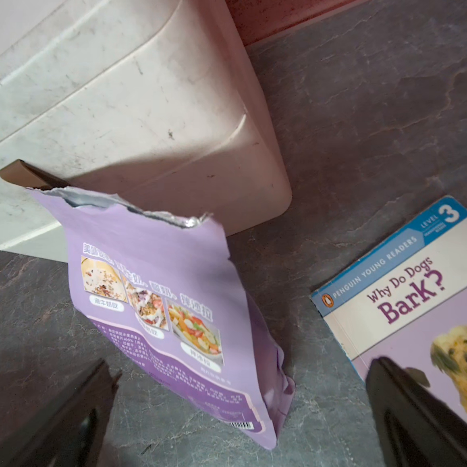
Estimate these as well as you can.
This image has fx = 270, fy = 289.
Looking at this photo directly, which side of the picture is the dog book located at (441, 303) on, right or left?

right

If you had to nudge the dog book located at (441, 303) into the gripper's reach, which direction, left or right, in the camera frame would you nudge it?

left

